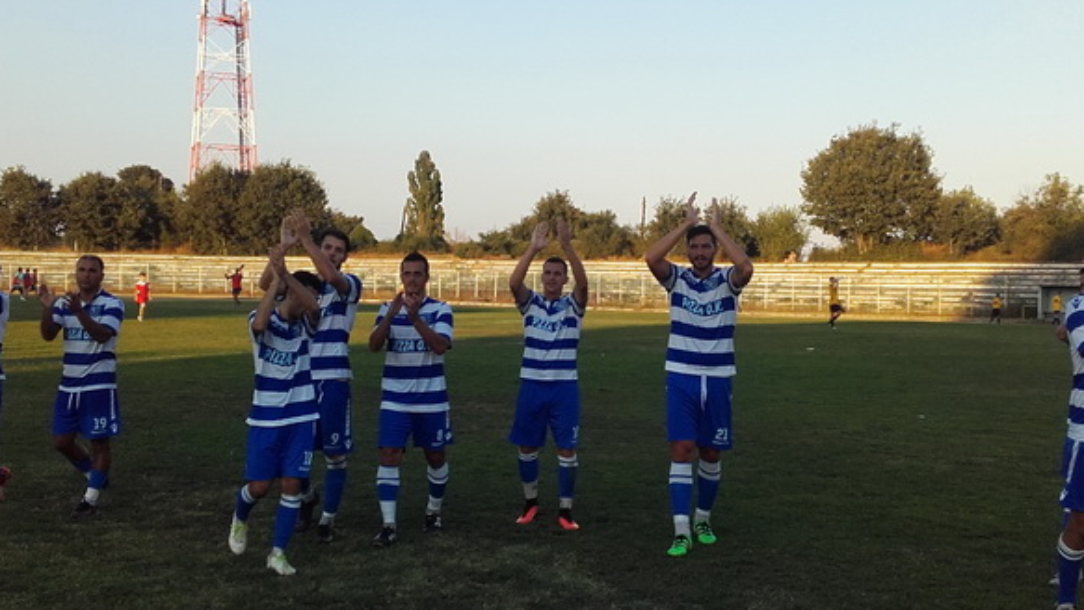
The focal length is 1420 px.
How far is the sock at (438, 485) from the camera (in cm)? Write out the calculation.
Edges: (437, 464), (437, 516)
Actual size ≈ 32.7 cm
Size in the image = 516 - 464 = 52 px
Distance from the camera = focal length · actual size / size in the image = 1420 · 32.7 / 52 = 893.0 cm
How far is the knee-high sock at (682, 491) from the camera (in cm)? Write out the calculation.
Edges: (681, 461), (680, 525)
Actual size ≈ 36.3 cm
Size in the image = √((681 - 680)² + (525 - 461)²) = 64 px
Distance from the camera = focal length · actual size / size in the image = 1420 · 36.3 / 64 = 805.4 cm
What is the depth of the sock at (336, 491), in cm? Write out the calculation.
Edges: (338, 459), (328, 516)
Actual size ≈ 34.8 cm
Size in the image = √((338 - 328)² + (516 - 459)²) = 58 px
Distance from the camera = focal length · actual size / size in the image = 1420 · 34.8 / 58 = 852.0 cm
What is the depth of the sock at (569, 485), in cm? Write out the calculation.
Edges: (568, 454), (568, 509)
Actual size ≈ 35.0 cm
Size in the image = 509 - 454 = 55 px
Distance from the camera = focal length · actual size / size in the image = 1420 · 35.0 / 55 = 903.6 cm
